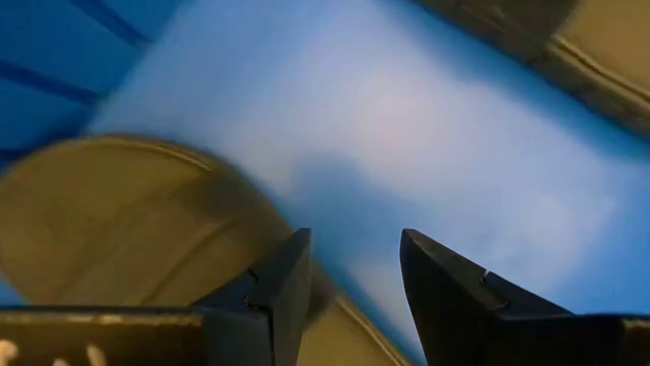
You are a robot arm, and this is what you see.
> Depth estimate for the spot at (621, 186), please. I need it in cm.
17.4 centimetres.
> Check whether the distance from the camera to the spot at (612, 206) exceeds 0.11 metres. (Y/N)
Y.
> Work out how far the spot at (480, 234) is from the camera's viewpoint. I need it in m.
0.172 metres.
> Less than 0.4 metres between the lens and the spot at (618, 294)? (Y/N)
Y.
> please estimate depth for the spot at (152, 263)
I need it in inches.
5.8 inches.
